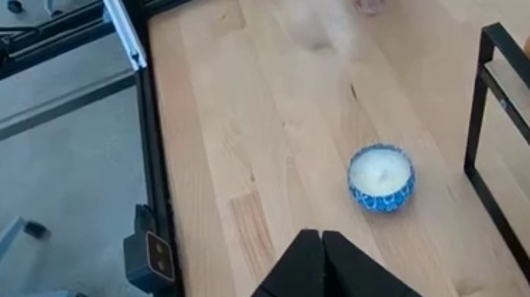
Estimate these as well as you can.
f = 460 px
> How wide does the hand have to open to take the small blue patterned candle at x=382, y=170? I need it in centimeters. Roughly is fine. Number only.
6
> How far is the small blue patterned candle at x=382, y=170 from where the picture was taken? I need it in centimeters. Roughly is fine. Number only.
43
